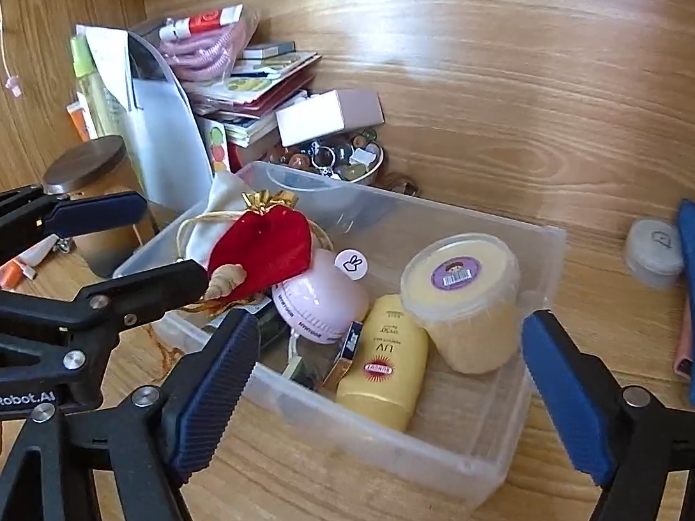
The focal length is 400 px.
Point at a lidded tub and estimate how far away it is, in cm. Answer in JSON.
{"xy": [462, 295], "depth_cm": 20.1}
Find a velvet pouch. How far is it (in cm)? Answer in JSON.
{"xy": [261, 247], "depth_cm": 25.3}
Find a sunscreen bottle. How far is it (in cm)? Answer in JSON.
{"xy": [386, 365], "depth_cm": 21.7}
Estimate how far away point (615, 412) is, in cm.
6.6
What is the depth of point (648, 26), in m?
0.232
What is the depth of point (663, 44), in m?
0.234
